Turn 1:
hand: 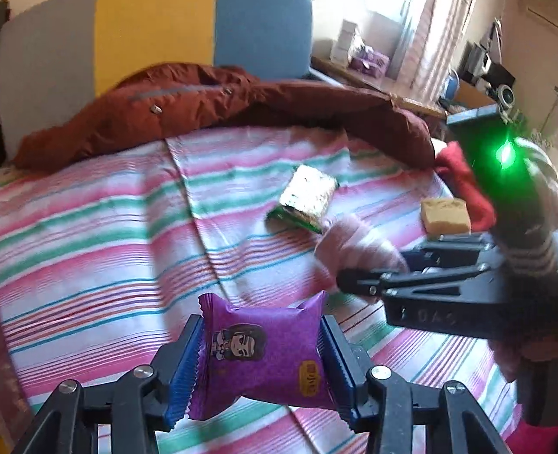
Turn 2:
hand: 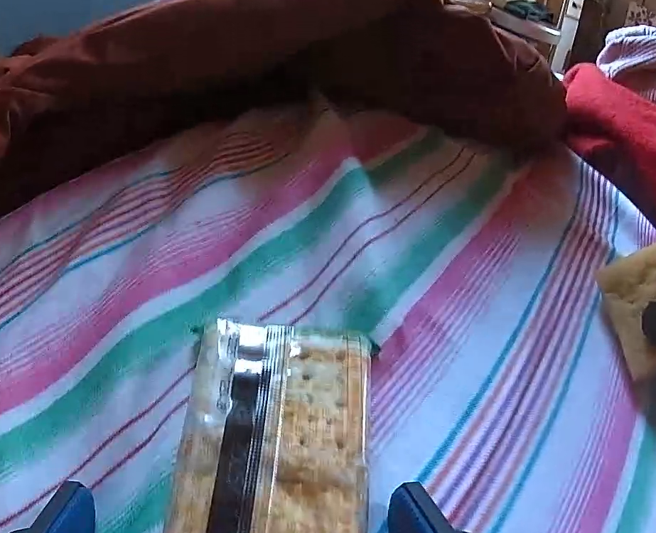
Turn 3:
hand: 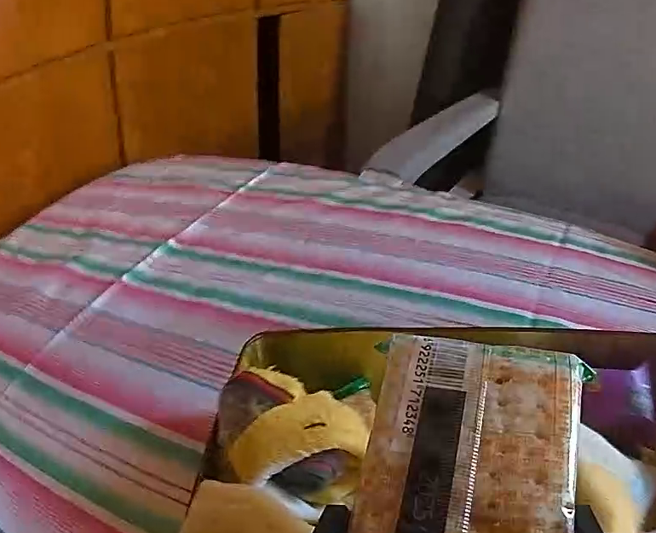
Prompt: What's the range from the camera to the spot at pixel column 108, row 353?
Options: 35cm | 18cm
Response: 35cm

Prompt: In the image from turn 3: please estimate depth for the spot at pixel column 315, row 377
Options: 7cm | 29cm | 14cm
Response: 29cm

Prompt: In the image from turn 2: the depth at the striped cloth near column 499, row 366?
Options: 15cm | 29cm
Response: 15cm

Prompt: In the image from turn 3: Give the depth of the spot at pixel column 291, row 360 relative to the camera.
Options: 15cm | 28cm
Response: 28cm

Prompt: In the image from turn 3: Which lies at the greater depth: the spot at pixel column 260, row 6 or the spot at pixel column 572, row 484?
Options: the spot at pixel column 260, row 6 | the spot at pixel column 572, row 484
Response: the spot at pixel column 260, row 6

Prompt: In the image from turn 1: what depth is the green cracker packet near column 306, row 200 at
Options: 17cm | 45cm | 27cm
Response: 27cm

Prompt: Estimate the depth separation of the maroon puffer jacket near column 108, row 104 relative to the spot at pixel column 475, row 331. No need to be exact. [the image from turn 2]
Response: 3cm.

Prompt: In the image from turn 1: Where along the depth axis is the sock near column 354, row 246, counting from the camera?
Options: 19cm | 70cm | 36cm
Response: 19cm

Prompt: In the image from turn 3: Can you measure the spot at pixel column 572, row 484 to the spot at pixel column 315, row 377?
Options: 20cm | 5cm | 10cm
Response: 20cm

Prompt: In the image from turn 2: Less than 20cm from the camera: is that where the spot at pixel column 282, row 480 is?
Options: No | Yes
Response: Yes

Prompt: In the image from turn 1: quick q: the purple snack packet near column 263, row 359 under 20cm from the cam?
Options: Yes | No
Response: Yes

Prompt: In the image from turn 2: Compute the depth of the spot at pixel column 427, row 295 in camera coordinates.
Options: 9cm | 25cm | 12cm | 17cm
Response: 17cm

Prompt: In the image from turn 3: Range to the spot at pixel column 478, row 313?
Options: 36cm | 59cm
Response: 36cm

